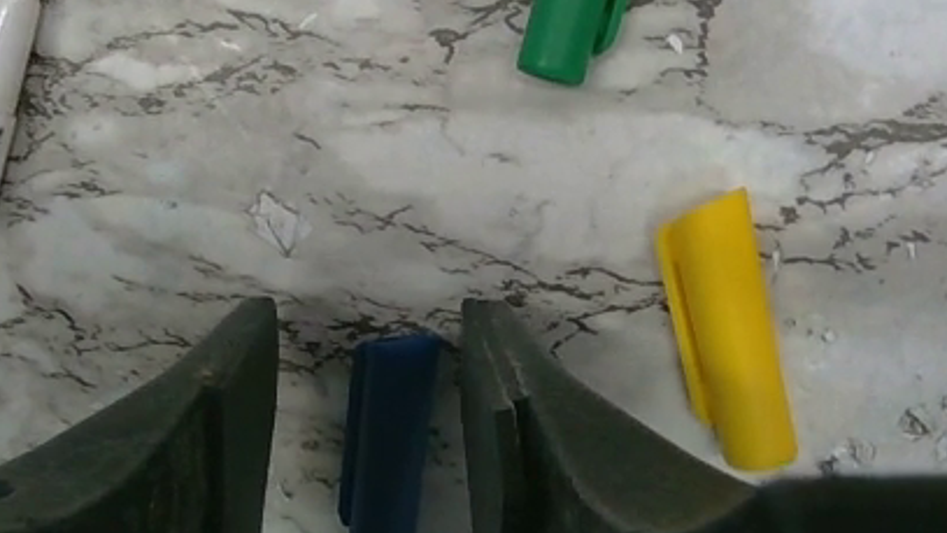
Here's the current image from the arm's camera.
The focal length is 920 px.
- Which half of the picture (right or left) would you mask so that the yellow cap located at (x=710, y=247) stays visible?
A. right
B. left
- B
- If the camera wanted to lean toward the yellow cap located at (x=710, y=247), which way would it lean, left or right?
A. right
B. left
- A
